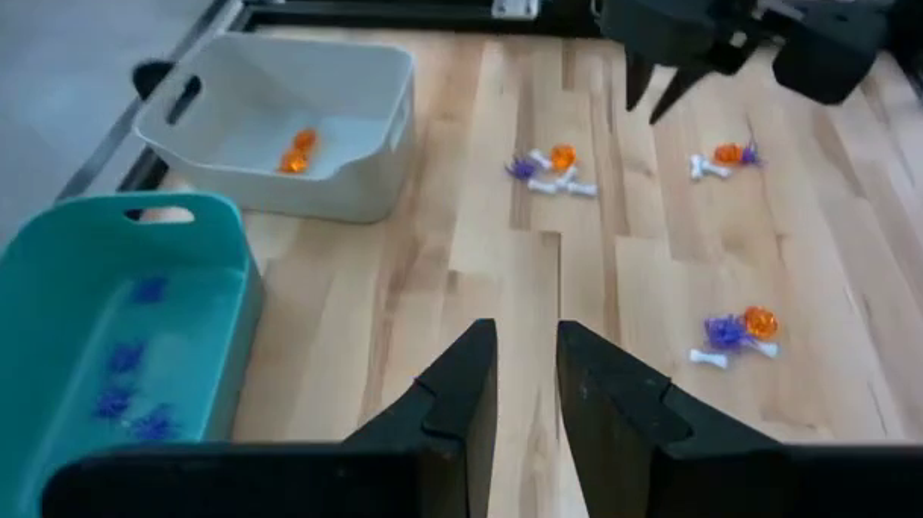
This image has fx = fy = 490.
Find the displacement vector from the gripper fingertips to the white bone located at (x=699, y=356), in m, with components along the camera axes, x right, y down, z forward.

(0.140, 0.051, 0.229)

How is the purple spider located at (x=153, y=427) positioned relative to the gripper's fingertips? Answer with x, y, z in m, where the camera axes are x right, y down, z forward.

(-0.223, 0.092, 0.205)

